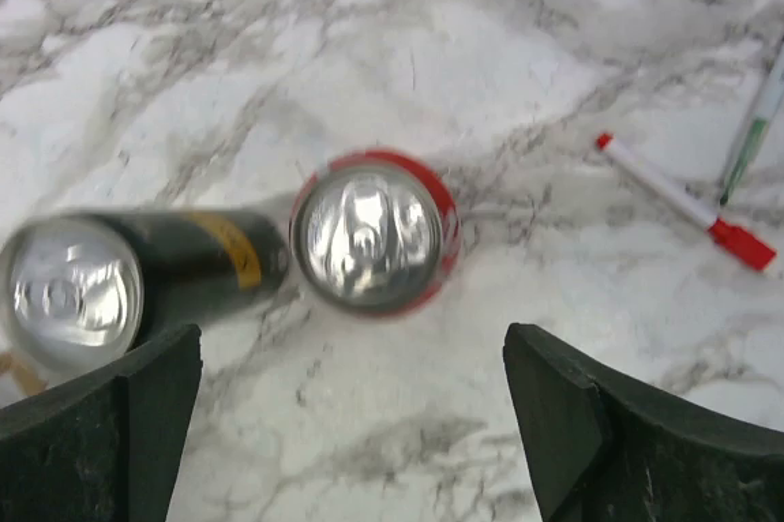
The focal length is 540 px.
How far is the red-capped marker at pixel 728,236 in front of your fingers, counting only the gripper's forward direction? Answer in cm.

Looks like 9.9 centimeters.

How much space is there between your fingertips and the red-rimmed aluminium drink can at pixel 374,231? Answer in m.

roughly 0.047 meters

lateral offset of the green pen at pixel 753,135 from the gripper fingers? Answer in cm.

Around 19.6 centimeters to the right.

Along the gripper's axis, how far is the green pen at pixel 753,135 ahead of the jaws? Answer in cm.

It's 13.6 centimeters.

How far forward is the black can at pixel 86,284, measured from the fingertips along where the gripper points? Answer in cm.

About 2.3 centimeters along the axis.

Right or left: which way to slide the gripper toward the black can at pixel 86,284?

Left for the black can at pixel 86,284.

